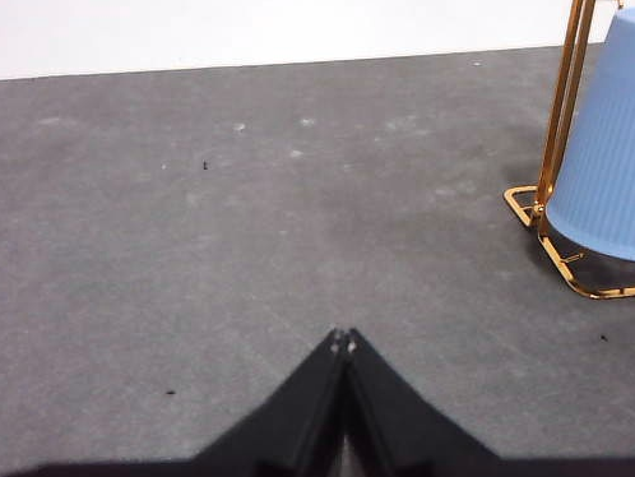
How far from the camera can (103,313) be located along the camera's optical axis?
1.077ft

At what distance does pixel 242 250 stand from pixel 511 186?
0.208 metres

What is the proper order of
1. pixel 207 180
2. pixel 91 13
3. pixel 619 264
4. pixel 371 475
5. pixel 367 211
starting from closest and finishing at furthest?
pixel 371 475 < pixel 619 264 < pixel 367 211 < pixel 207 180 < pixel 91 13

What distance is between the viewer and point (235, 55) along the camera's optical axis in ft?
2.321

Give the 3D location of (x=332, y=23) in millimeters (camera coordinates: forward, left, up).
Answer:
(700, -18, 261)

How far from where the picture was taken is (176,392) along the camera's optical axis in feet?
0.913

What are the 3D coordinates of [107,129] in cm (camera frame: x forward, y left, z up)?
(55.1, 19.5, 10.2)

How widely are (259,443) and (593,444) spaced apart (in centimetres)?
21.2

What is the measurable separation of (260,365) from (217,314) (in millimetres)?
48

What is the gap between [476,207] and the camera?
0.408 metres

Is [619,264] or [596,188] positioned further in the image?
[619,264]

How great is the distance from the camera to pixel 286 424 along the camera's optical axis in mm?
88

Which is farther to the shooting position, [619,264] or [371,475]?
[619,264]

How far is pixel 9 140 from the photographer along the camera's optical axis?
0.537 m

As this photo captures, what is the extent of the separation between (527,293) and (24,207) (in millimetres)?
352

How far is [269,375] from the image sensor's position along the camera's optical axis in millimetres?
284

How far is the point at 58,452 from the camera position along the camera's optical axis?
0.254 meters
